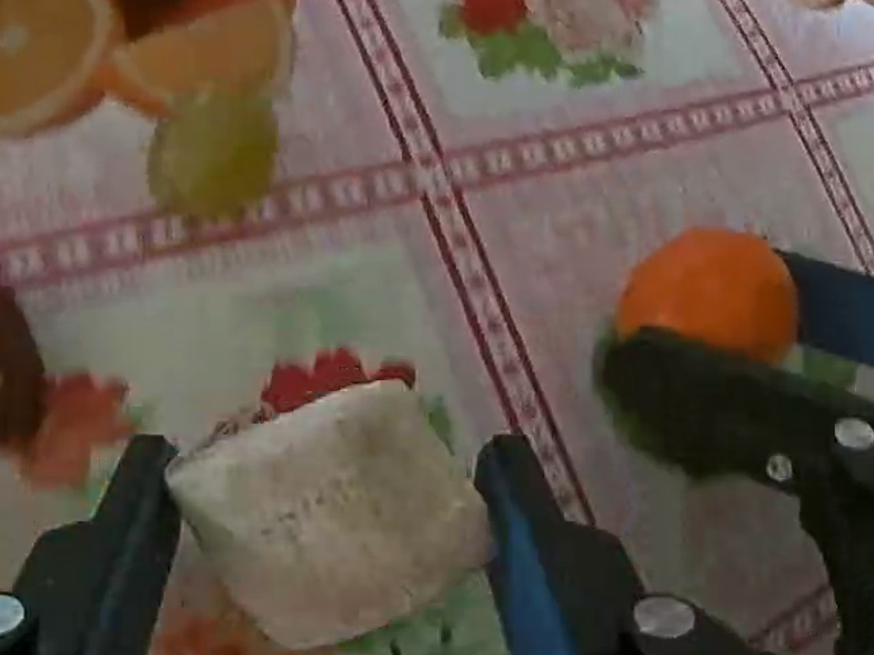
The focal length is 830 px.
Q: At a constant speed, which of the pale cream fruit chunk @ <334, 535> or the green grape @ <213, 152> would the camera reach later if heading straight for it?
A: the green grape
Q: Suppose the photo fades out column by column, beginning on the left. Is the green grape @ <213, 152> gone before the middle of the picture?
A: yes
